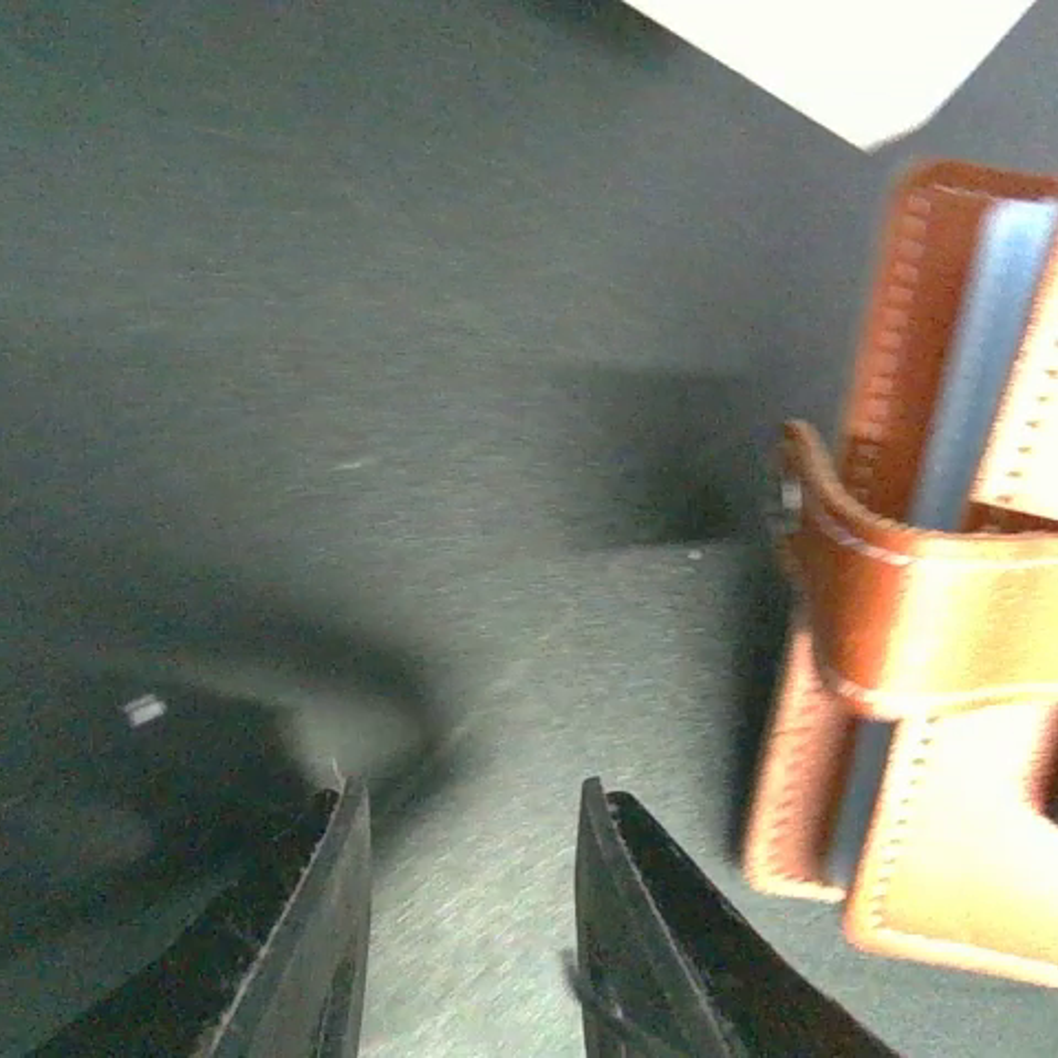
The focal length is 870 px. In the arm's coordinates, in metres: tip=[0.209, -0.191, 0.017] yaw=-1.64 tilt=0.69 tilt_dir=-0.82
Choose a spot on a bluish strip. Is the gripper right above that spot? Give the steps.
Bluish strip: at (1001, 355)
Where the gripper would land: (423, 805)
Gap right in the picture ≈ 0.043 m
Gap up in the picture ≈ 0.052 m
Picture right, in the arm's axes = (cos(yaw), sin(yaw)) = (cos(-1.64), sin(-1.64)) = (-0.069, -0.998)
Picture up, in the arm's axes = (-sin(yaw), cos(yaw)) = (0.998, -0.069)
Move = gap right × picture right + gap up × picture up = 0.043 × (-0.069, -0.998) + 0.052 × (0.998, -0.069) = (0.049, -0.047) m
Target = tip + move = (0.209, -0.191) + (0.049, -0.047) = (0.258, -0.238) m
Distance to move = √(0.049² + (-0.047)²) = 0.068 m
Lined up (within 0.02 m)? 0.068 ≥ 0.02, so no
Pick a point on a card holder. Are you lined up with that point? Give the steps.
Card holder: at (964, 664)
Where the gripper would land: (423, 805)
Gap right in the picture ≈ 0.039 m
Gap up in the picture ≈ 0.021 m
Picture right, in the arm's axes = (cos(yaw), sin(yaw)) = (cos(-1.64), sin(-1.64)) = (-0.069, -0.998)
Picture up, in the arm's axes = (-sin(yaw), cos(yaw)) = (0.998, -0.069)
Move = gap right × picture right + gap up × picture up = 0.039 × (-0.069, -0.998) + 0.021 × (0.998, -0.069) = (0.018, -0.040) m
Target = tip + move = (0.209, -0.191) + (0.018, -0.040) = (0.227, -0.231) m
Distance to move = √(0.018² + (-0.040)²) = 0.044 m
Lined up (within 0.02 m)? 0.044 ≥ 0.02, so no
